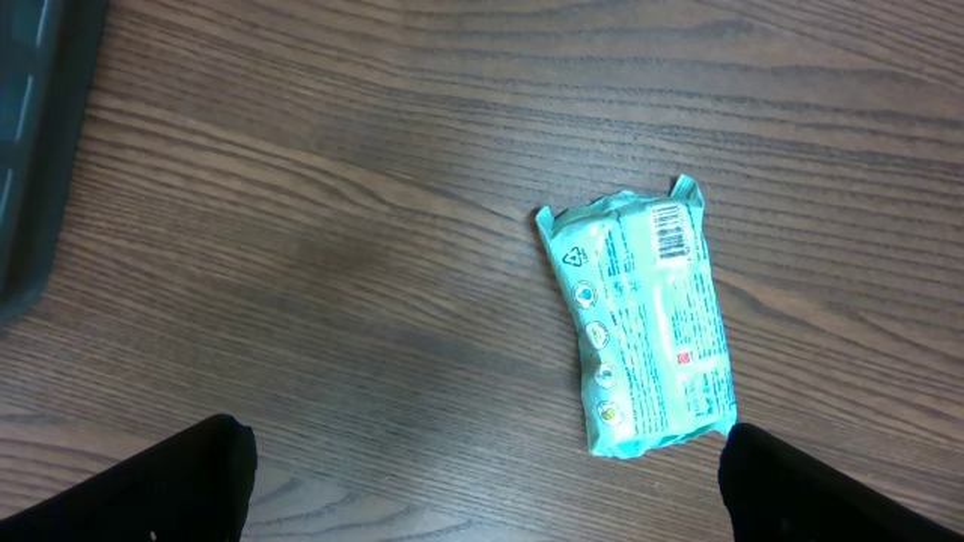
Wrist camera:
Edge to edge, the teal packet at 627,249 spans 6.6 centimetres.
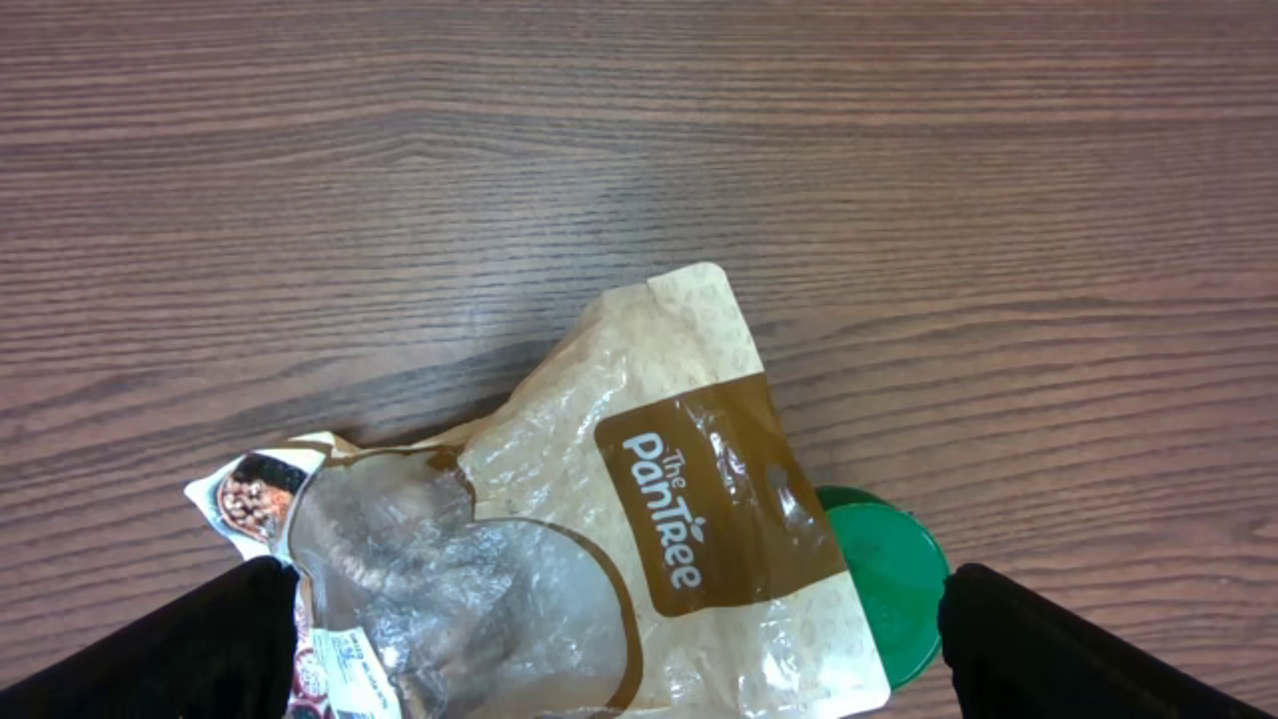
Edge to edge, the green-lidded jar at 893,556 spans 3.1 centimetres.
